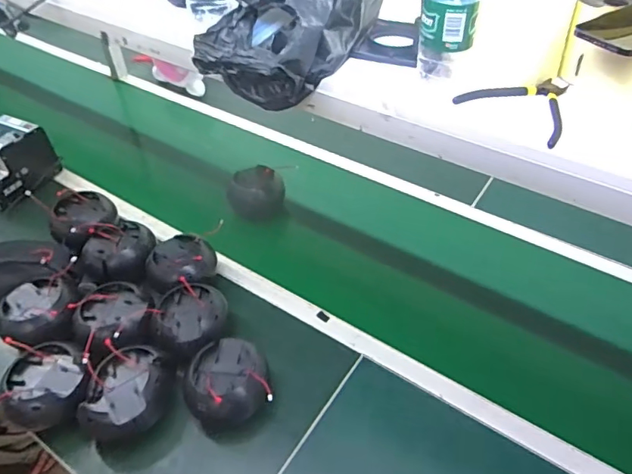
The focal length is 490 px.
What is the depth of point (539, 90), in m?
0.587
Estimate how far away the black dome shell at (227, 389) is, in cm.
79.8
